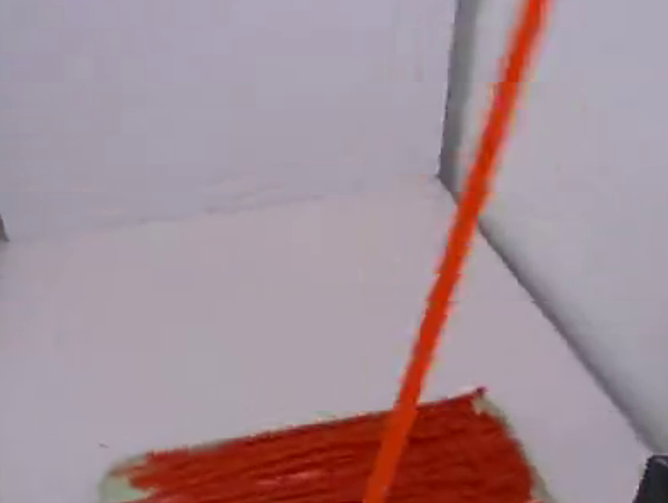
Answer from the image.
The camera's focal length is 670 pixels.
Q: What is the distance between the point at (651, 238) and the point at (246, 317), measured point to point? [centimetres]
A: 42.4
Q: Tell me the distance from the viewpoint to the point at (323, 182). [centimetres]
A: 96.3
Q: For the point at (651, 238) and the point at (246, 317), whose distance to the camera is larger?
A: point at (246, 317)
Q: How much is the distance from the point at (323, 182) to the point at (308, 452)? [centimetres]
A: 45.5
